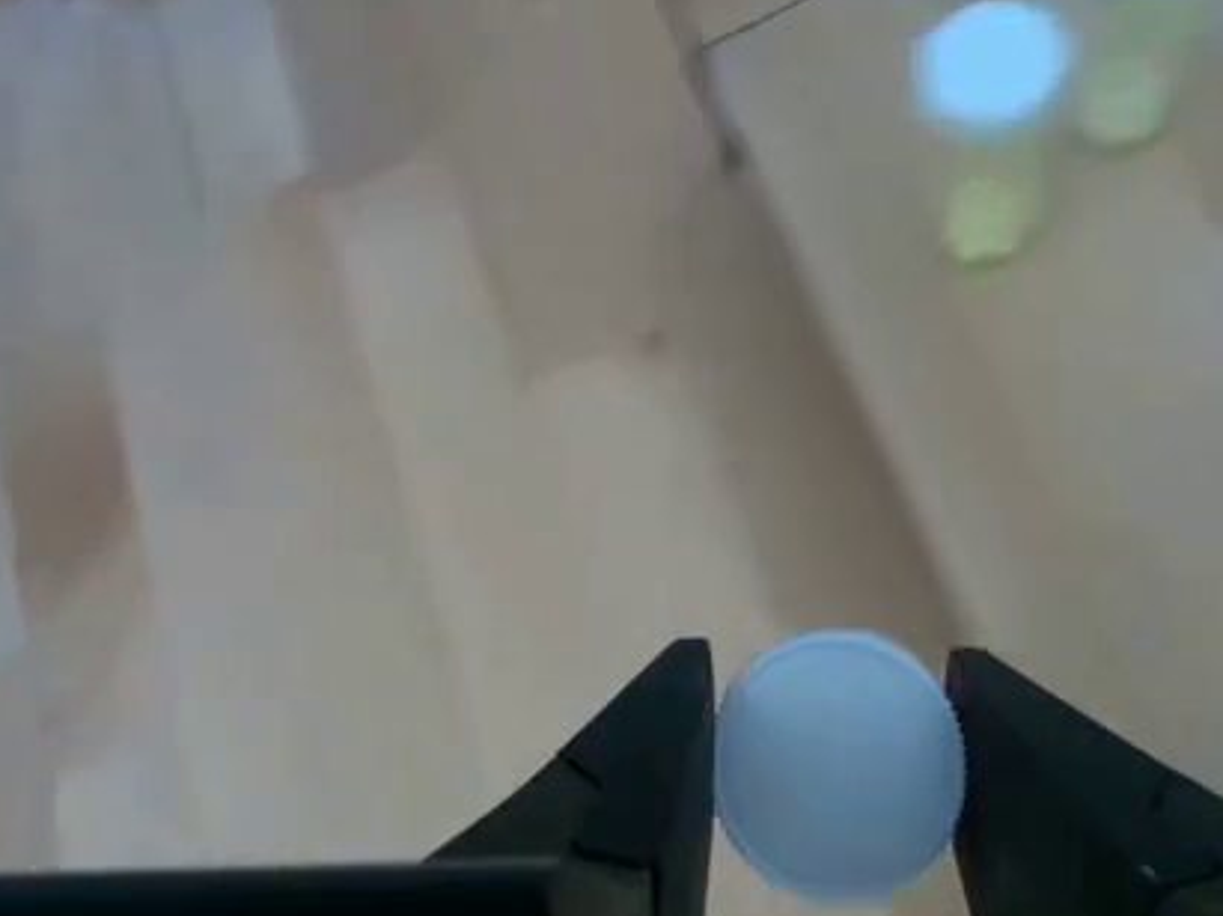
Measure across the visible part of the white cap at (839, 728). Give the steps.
Actual span ≈ 2.6 cm
Edges: (839, 631), (839, 896)
Span in pixels = 896 - 631 = 265 px
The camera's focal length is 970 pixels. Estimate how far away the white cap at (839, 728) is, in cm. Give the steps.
Depth = focal length · actual span / span in pixels = 970 · 2.6 / 265 = 9.5 cm
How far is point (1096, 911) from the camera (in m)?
0.07
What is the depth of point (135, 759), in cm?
30.1
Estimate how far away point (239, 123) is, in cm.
35.7
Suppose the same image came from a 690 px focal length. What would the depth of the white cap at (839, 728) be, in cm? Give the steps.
Depth = focal length · actual span / span in pixels = 690 · 2.6 / 265 = 6.8 cm
